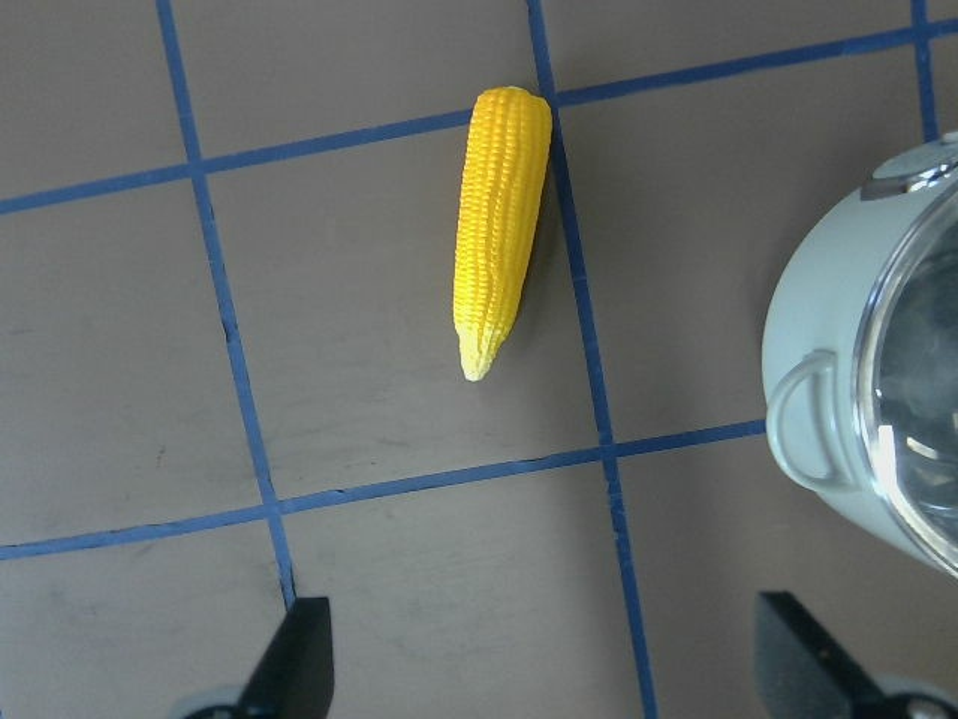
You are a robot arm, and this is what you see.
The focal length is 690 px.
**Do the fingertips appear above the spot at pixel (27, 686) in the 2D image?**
Yes.

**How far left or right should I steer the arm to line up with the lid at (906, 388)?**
I need to move sideways to line up with the lid at (906, 388), and the move is 24.0 cm to the right.

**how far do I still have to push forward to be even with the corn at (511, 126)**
Only counting the approach direction, the corn at (511, 126) is forward of the fingertip plane by 26.9 cm.

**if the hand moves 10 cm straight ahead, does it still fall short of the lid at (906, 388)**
yes

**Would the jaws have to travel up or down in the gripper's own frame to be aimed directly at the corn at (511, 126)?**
In the gripper frame, the vertical direction toward the corn at (511, 126) is up.

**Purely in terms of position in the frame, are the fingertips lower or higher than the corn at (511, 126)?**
The fingertips are lower in the frame.

